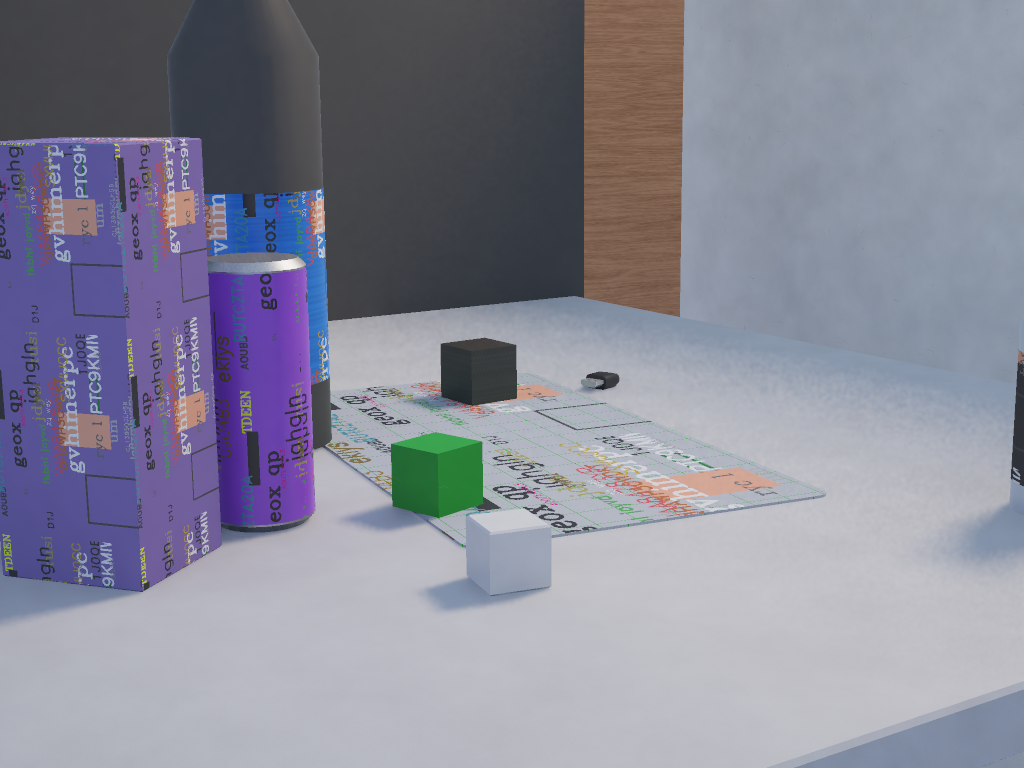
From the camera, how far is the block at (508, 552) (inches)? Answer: about 24.8 in
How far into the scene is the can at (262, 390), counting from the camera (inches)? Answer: about 27.9 in
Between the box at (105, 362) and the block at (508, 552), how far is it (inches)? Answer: about 7.5 in
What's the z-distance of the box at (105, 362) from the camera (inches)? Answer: about 24.6 in
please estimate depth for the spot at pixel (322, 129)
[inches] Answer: about 52.8 in
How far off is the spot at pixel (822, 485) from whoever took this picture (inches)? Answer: about 31.6 in
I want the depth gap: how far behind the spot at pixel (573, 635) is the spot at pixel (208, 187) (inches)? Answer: about 9.8 in
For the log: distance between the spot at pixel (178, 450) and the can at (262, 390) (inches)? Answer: about 2.4 in
